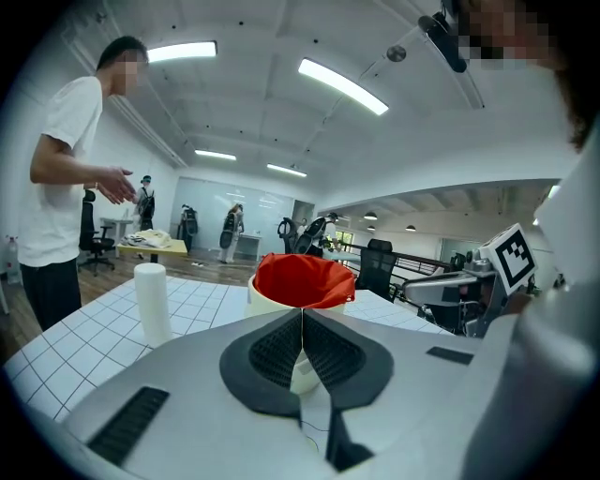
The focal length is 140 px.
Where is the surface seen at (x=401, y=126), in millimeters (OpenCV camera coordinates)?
(2149, -2432, 2167)

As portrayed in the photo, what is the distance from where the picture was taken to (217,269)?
9.010 ft

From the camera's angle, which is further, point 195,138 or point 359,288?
point 195,138

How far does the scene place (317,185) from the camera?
17.882 ft

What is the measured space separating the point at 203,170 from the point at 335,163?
462.0 cm

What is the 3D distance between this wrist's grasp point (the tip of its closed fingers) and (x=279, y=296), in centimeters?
19.3

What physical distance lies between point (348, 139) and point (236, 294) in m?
4.26

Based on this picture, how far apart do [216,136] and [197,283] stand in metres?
4.94

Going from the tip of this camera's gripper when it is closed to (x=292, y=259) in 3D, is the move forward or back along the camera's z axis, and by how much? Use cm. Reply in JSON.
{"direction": "forward", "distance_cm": 20.3}

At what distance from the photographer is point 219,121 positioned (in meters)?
2.98

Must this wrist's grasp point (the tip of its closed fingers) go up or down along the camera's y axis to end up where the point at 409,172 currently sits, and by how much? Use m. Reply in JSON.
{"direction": "up", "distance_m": 1.328}

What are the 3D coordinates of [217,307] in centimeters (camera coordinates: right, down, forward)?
(-27.8, 22.4, 40.2)

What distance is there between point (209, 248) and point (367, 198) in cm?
508.0

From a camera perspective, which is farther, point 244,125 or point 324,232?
point 244,125

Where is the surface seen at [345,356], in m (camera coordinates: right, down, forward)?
(0.024, 0.065, 0.064)

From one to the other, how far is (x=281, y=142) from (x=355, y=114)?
93.26 inches

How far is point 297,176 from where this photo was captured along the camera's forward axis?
517.7 centimetres

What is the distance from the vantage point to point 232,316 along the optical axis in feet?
1.23

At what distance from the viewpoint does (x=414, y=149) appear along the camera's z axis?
2.02 meters

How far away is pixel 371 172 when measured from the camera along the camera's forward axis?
315.1cm

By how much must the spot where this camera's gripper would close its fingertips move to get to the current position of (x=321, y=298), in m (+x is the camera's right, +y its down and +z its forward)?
(0.033, 0.069, 0.169)

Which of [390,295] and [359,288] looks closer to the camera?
[390,295]

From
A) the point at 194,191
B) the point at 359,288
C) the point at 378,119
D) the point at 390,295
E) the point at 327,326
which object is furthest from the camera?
the point at 194,191

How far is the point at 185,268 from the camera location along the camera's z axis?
2.34 metres

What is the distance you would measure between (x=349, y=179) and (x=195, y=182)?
513.6 centimetres

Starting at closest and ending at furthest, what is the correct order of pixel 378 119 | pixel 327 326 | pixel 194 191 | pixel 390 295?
pixel 327 326, pixel 390 295, pixel 378 119, pixel 194 191

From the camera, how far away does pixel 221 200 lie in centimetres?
441.9
